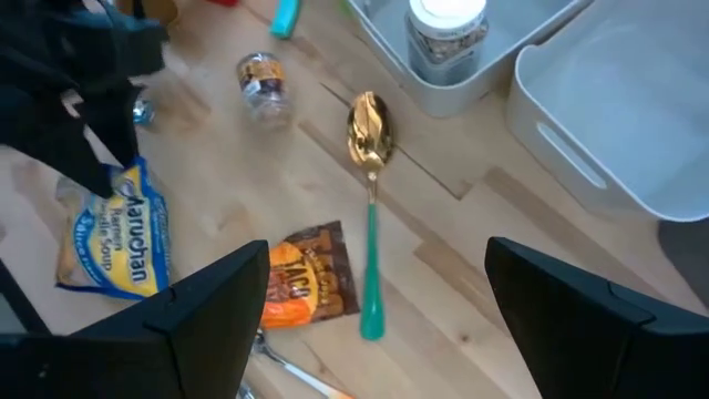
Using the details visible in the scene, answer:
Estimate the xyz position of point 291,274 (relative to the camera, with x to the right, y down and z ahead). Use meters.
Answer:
(-0.051, 0.065, 0.307)

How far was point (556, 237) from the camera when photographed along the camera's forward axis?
0.28 meters

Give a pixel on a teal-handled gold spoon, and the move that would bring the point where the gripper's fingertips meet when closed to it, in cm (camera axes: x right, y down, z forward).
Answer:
(370, 165), offset (0.5, -4.6, 19.7)

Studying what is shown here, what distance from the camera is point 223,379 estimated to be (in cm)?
7.7

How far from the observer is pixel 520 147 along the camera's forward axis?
0.29 m

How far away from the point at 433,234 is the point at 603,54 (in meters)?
0.20

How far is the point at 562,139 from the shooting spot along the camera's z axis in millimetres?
227

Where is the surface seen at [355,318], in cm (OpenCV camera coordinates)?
(0.3, 10.0, 30.0)

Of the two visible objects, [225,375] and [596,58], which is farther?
[596,58]

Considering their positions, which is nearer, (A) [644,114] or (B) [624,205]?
(B) [624,205]

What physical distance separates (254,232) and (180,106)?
0.504 feet

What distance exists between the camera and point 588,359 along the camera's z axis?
2.70 inches

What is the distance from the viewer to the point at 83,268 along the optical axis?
308 millimetres

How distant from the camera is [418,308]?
291mm

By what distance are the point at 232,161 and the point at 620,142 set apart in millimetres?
329

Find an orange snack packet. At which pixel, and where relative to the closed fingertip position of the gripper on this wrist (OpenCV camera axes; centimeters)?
(308, 290), offset (-4.7, 6.0, 19.7)

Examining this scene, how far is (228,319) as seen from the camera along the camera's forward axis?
7.9 centimetres

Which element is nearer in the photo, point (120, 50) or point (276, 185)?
point (120, 50)
